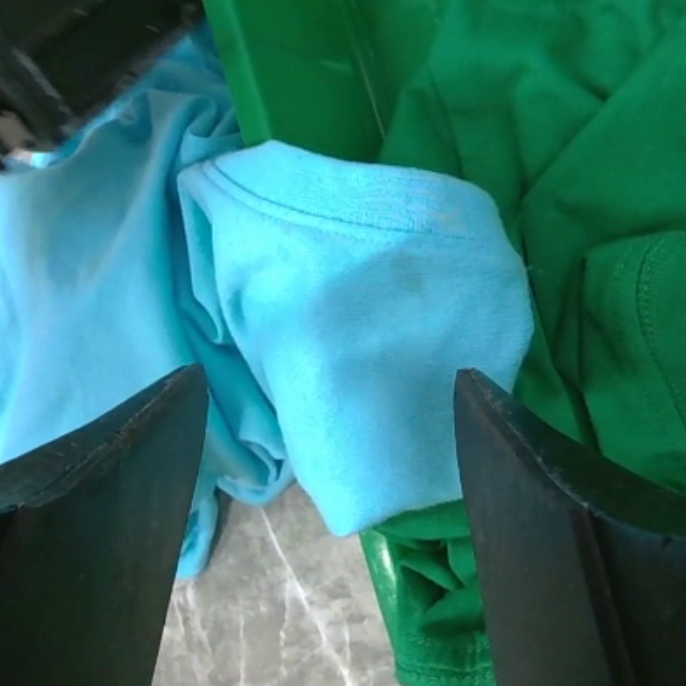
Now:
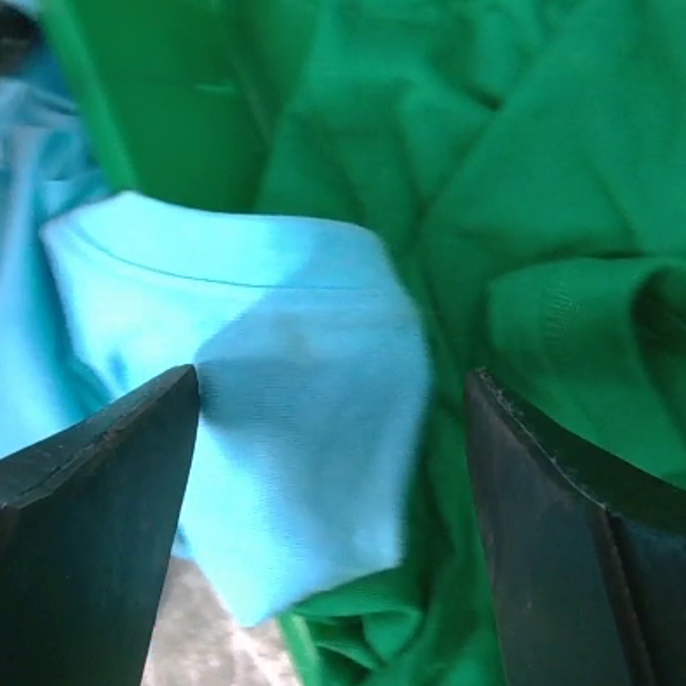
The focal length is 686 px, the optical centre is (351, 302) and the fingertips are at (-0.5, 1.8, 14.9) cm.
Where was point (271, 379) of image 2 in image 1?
[387, 314]
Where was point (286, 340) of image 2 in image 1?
[405, 279]
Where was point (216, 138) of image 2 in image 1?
[336, 108]
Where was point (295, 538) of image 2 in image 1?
[396, 460]
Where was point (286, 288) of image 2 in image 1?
[410, 232]
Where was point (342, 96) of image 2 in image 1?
[460, 76]
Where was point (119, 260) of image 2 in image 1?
[258, 198]
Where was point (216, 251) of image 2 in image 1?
[350, 195]
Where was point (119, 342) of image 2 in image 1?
[247, 273]
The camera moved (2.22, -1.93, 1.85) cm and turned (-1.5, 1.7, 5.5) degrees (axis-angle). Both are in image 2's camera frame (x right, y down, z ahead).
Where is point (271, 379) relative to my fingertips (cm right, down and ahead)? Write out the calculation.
Same point in image 1: (387, 314)
Lens distortion: small
With the camera's turn undone = (387, 314) rotated by (1.5, -1.7, -5.5) degrees = (367, 294)
Parallax in x = 367 - 271 = 96 px
Pixels from centre = 367 - 351 = 16 px
Depth = (focal length · move right - pixels from centre · move ahead) / parallax = (686 · 2.22 - 16 · 1.85) / 96 = (1522.92 - 29.6) / 96 = 1493.32 / 96 = 15.6 cm
Right of the camera = (x - centre x) · depth / focal length = (271 - 351) · 15.6 / 686 = -1.8 cm
Down from the camera = (y - centre y) · depth / focal length = (379 - 302) · 15.6 / 686 = 1.8 cm
Offset = (right, down, depth) - fingertips = (-1.8, 1.8, 15.6) - (-0.5, 1.8, 14.9) = (-1.3, 0.0, 0.7) cm
Between the fingers? yes
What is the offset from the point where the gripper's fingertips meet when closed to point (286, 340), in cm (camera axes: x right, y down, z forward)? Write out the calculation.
Same point in image 1: (405, 279)
Lens distortion: small
With the camera's turn undone = (405, 279) rotated by (1.5, -1.7, -5.5) degrees = (381, 257)
Parallax in x = 381 - 286 = 95 px
Pixels from centre = 381 - 351 = 30 px
Depth = (focal length · move right - pixels from centre · move ahead) / parallax = (686 · 2.22 - 30 · 1.85) / 95 = (1522.92 - 55.5) / 95 = 1467.42 / 95 = 15.4 cm
Right of the camera = (x - centre x) · depth / focal length = (286 - 351) · 15.4 / 686 = -1.5 cm
Down from the camera = (y - centre y) · depth / focal length = (340 - 302) · 15.4 / 686 = 0.9 cm
Offset = (right, down, depth) - fingertips = (-1.5, 0.9, 15.4) - (-0.5, 1.8, 14.9) = (-1.0, -0.9, 0.5) cm
Between the fingers? maybe
